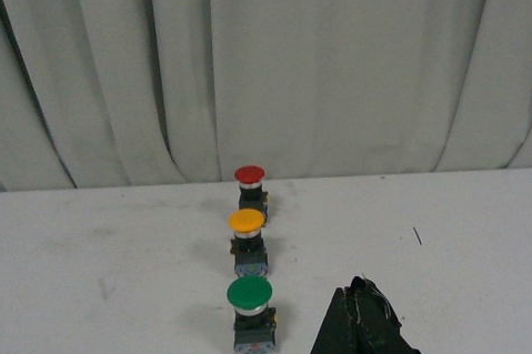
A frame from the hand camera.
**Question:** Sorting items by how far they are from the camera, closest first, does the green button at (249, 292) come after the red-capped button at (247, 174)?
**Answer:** no

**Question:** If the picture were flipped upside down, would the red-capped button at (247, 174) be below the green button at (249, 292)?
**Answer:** yes

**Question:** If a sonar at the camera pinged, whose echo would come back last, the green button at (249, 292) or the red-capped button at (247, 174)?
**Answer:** the red-capped button

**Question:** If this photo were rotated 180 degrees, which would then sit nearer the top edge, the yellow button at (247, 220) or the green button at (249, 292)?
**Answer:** the green button

